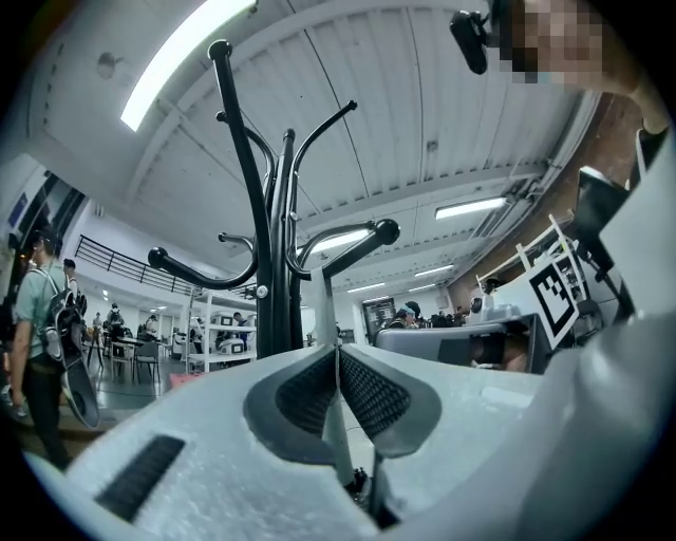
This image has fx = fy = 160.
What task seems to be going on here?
The gripper seems to be reaching for or holding part of the black coat rack.
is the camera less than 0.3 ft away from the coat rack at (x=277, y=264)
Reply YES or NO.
NO
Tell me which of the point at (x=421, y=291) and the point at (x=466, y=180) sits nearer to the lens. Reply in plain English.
Depth-wise, of the point at (x=421, y=291) and the point at (x=466, y=180), the nearer is the point at (x=466, y=180).
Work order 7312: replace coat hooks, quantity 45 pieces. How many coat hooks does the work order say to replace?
The work order says to replace 45 pieces.
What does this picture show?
A fisheye view from a gripper shows its jaws near a black coat rack with curved arms in a large indoor room.
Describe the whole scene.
A gripper with dark textured pads points toward a black coat rack in a busy, brightly lit room with a white ceiling. A person with a backpack stands on the left, with tables, chairs and white shelves behind. On the right are a person whose face is blurred out and a black-and-white square marker.
